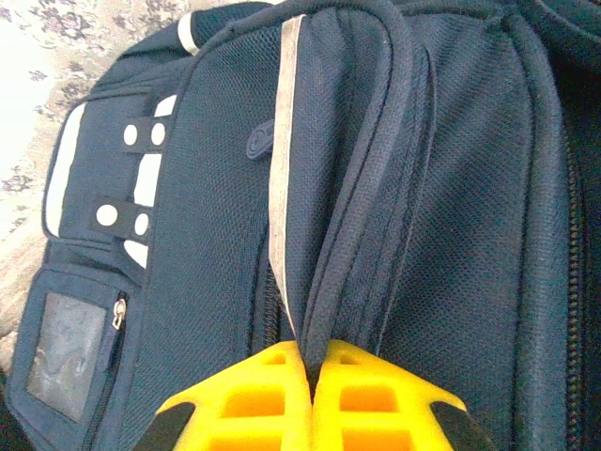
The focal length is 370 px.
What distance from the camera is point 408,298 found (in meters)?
0.102

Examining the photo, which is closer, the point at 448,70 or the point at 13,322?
the point at 448,70

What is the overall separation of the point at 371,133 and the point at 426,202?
3.3 cm

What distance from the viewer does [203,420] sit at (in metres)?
0.059

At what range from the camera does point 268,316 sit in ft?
0.378

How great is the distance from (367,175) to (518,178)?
0.044 m

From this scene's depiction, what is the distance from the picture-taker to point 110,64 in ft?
1.197

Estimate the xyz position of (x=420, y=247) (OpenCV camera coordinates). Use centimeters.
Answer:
(3.4, 0.6, 10.3)

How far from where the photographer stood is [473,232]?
0.097 m

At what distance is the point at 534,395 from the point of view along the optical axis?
0.083 m

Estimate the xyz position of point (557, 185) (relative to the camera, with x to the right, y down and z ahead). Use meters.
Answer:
(0.064, -0.010, 0.090)

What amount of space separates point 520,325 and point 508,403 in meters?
0.018

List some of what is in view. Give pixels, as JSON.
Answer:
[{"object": "backpack", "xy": [207, 235]}]

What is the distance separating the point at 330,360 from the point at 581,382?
0.063 m

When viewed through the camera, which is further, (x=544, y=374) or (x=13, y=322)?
(x=13, y=322)

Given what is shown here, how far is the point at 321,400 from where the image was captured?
0.209 feet

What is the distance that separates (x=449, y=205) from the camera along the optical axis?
4.00 inches
